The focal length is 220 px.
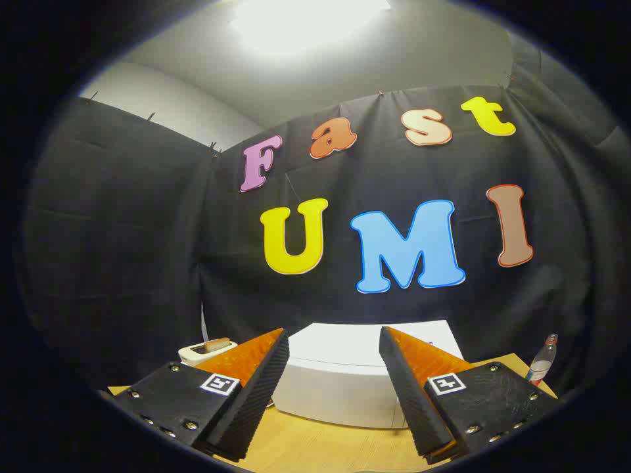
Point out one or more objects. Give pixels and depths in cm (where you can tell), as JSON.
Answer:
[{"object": "food", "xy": [216, 344], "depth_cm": 54.1}, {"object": "white microwave", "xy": [359, 374], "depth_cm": 27.8}, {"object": "wooden tabletop", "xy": [319, 447]}, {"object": "bottle", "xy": [543, 360]}]

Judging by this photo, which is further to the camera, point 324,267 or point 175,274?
point 175,274

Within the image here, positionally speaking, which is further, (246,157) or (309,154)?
(246,157)

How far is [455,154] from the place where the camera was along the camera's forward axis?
1.859 feet

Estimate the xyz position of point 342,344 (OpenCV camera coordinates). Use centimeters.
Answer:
(5.3, 27.2, 41.5)

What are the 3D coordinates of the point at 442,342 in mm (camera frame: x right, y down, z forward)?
(247, 244, 325)

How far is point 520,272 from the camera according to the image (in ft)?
1.362

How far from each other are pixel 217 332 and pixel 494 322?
118.1 centimetres

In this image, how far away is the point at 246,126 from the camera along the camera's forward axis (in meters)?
2.001

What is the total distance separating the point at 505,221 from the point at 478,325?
0.377 meters

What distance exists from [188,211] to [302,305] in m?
0.795

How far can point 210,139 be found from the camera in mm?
1588

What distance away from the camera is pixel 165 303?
77.7 cm

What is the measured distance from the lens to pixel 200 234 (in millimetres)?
1042

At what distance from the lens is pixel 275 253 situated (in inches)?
32.49

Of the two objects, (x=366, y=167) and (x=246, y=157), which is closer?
(x=366, y=167)

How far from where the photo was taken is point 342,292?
26.63 inches

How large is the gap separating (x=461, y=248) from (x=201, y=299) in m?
1.165
